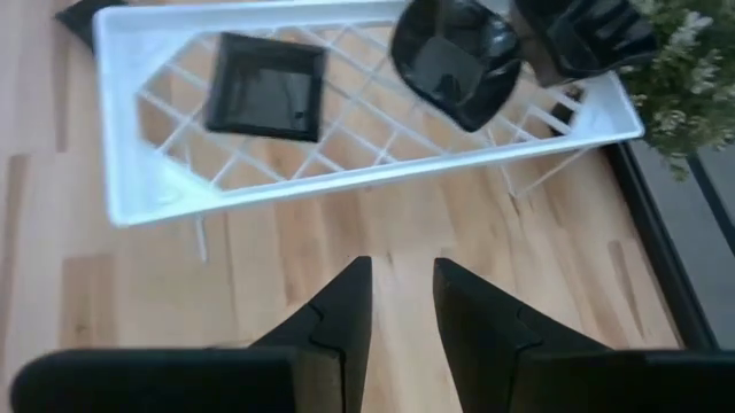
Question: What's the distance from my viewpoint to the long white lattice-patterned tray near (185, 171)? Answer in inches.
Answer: 8.1

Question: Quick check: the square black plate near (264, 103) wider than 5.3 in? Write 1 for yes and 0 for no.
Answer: 0

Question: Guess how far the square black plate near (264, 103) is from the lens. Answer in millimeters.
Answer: 204

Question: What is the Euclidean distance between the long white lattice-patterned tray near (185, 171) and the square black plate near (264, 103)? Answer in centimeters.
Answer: 5.8

